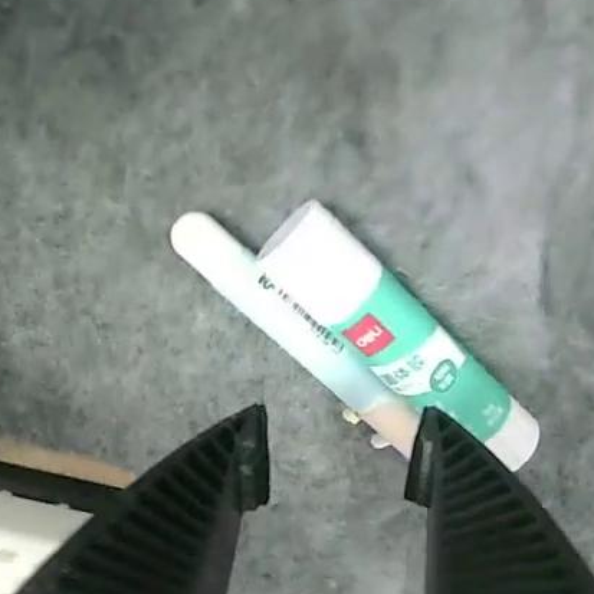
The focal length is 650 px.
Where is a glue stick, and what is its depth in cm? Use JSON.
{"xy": [314, 255], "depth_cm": 13.8}
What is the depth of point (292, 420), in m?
0.173
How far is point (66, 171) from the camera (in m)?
0.146
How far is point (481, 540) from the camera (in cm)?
9.5
